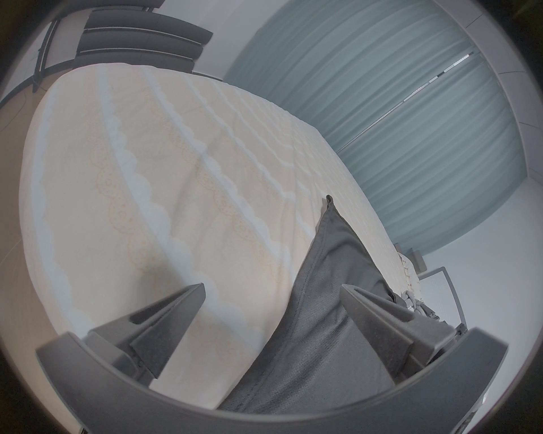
Q1. Okay, how far behind the spot at pixel 226,157 does the spot at pixel 331,163 sit in meters?
A1. 0.453 meters.

Q2. Okay, how far behind the spot at pixel 172,149 does the spot at pixel 383,221 sit in meters?
A2. 1.272 meters.

Q3. Okay, how far behind the spot at pixel 273,213 does the spot at pixel 295,167 sit in meters?
A3. 0.110 meters.

